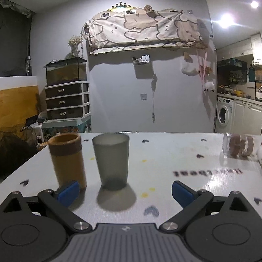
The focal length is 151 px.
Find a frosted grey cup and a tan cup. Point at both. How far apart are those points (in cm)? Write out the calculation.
Frosted grey cup: pixel (111, 161), depth ≈ 29.0 cm
Tan cup: pixel (67, 160), depth ≈ 27.8 cm
Difference across the image ≈ 8.6 cm
Depth difference = 29.0 - 27.8 = 1.2 cm
Distance = sqrt(difference across the image^2 + depth difference^2) = sqrt(8.6^2 + 1.2^2) = 8.7 cm
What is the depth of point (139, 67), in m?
1.099
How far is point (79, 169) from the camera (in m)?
0.304
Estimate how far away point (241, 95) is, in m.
2.099
